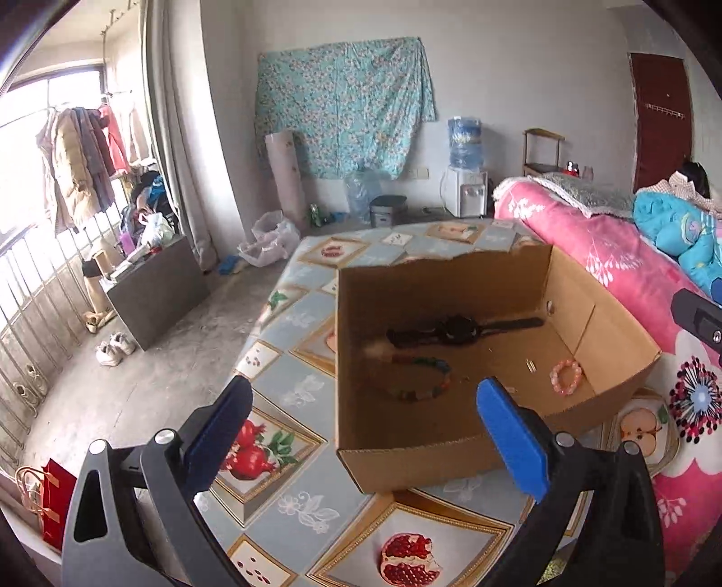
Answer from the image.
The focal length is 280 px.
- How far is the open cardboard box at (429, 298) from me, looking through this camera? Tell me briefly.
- Somewhere near 35.8 cm.
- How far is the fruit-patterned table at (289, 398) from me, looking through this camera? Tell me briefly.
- Somewhere near 32.7 cm.
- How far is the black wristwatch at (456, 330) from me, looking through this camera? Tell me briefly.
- Somewhere near 35.7 cm.
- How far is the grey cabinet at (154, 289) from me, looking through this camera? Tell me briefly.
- Somewhere near 117.3 cm.
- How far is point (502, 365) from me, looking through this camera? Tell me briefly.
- Somewhere near 31.5 cm.
